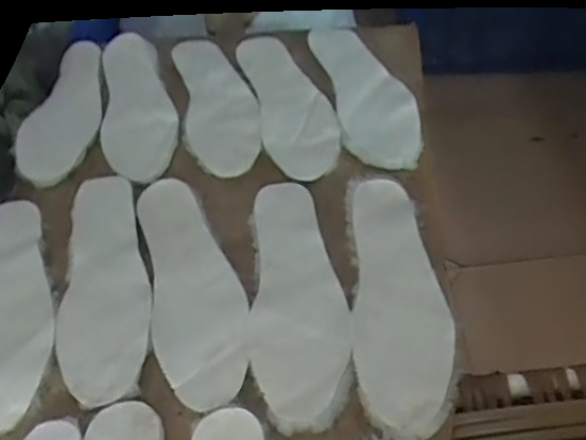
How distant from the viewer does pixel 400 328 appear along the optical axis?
545 mm

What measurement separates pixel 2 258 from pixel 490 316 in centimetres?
102.2

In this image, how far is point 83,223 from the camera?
0.641 m

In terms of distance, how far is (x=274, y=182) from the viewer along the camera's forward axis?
2.190 feet

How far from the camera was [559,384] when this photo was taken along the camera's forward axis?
21.78 inches

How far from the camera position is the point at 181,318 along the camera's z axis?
56.7cm

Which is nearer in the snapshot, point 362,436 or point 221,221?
point 362,436

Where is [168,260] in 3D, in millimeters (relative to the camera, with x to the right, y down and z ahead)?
(-124, 41, 612)

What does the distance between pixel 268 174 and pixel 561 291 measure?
2.782 feet

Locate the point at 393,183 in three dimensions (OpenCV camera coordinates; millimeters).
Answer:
(104, -38, 641)

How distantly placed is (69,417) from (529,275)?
3.253 feet

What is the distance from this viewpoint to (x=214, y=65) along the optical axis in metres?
0.755

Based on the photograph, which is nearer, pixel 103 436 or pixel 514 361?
pixel 103 436

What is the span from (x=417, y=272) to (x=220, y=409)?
0.219 m

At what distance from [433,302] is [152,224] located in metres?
0.292

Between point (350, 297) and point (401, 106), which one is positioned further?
point (401, 106)

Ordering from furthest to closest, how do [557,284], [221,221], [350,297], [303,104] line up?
[557,284] → [303,104] → [221,221] → [350,297]

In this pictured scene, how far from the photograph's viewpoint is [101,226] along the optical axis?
638mm

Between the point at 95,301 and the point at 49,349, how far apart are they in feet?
0.196

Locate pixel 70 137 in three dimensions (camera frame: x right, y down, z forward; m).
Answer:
(-0.260, -0.096, 0.720)

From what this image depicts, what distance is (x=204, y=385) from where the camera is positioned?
0.525 metres

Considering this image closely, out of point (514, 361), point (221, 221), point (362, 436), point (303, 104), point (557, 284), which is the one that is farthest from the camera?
point (514, 361)

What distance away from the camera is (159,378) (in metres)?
0.542
